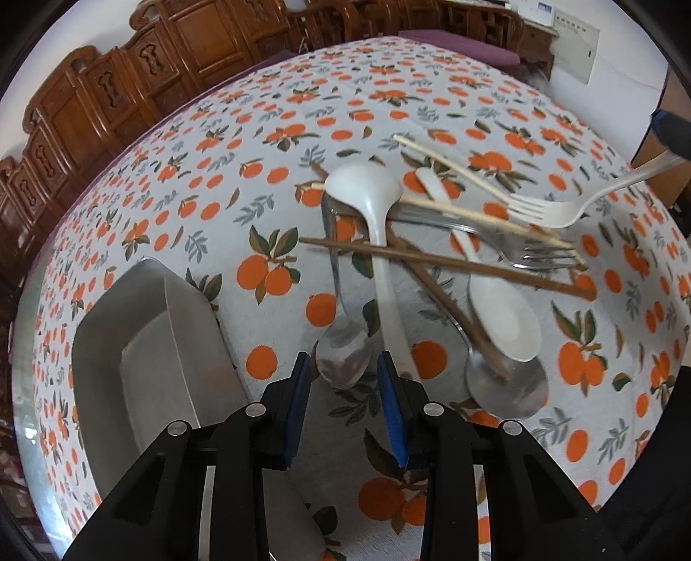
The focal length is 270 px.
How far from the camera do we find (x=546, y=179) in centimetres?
17.4

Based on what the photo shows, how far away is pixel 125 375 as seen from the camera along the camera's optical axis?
0.16m

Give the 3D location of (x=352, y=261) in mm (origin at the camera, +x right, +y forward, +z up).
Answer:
(4, 168, 21)

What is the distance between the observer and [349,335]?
0.14m

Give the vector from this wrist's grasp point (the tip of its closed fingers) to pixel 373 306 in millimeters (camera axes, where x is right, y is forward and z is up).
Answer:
(17, 23, 27)

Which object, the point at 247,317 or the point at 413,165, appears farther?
the point at 413,165

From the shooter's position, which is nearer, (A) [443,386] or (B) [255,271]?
(A) [443,386]

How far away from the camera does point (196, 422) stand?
5.40 inches

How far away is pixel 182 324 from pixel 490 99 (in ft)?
1.32

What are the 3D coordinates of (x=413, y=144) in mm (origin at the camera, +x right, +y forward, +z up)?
(60, 203, 132)

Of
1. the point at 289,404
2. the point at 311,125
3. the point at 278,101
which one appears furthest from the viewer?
the point at 278,101

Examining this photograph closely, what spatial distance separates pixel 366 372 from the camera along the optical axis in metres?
0.14

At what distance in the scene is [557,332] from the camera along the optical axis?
12.7 cm

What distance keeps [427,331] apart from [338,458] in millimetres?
86

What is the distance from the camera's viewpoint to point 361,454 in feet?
0.40

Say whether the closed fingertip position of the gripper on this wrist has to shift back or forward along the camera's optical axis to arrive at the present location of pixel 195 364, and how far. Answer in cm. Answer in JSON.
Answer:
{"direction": "back", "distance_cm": 2.1}

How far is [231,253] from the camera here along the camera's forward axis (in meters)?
0.19

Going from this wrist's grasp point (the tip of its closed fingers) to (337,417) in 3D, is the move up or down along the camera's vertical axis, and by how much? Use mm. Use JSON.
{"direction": "down", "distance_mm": 32}

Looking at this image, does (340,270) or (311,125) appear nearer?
(340,270)

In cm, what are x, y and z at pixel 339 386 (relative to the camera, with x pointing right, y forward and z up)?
(-0.3, 13.0, -4.8)

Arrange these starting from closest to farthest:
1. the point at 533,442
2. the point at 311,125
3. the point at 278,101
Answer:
the point at 533,442 → the point at 311,125 → the point at 278,101

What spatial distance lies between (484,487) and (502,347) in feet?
0.26

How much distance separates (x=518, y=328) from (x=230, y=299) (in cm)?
18.1

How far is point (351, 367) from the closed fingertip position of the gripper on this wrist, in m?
0.004

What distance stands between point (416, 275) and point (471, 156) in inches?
5.35

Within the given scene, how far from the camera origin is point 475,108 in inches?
9.05

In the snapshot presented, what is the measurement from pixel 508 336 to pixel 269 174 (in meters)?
0.23
